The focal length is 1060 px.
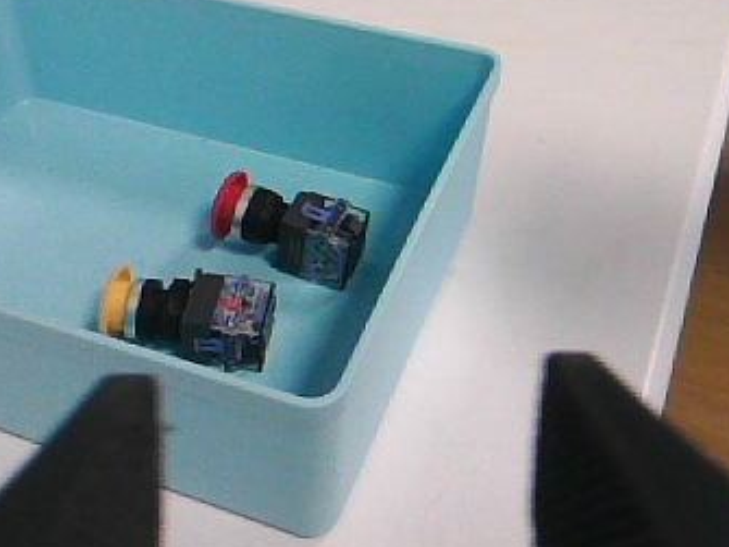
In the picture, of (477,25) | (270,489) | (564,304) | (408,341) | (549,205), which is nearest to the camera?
(270,489)

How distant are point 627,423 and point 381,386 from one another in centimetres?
36.0

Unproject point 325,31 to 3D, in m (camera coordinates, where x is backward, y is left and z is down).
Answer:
(-0.536, 0.020, -0.123)

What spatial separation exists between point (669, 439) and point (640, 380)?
0.43m

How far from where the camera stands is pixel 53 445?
97 millimetres

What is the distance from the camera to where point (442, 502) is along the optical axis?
18.30 inches

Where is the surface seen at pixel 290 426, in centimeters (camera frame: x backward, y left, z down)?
(-39.0, 2.6, 5.3)

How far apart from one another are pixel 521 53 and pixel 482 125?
0.17 m

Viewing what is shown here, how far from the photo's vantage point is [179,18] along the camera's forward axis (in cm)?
55.6

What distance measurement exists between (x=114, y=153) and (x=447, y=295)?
205 millimetres

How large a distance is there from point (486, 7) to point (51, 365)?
40.9cm

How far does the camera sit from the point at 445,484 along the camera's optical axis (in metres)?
0.47

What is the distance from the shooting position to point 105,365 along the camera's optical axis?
404 mm

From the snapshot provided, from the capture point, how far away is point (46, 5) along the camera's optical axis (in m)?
0.57

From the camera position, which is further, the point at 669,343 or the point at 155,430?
the point at 669,343

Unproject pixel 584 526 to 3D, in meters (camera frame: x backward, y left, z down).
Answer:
(-0.098, -0.019, 0.022)

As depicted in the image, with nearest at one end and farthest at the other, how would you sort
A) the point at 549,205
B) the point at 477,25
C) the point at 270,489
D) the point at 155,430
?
the point at 155,430 → the point at 270,489 → the point at 549,205 → the point at 477,25

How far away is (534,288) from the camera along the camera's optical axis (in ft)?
1.77

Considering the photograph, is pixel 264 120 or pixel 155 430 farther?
pixel 264 120

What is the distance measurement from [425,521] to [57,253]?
0.23 meters

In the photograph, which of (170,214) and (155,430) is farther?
(170,214)

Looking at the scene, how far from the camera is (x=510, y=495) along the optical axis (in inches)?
18.38

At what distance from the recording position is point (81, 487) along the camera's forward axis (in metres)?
0.09
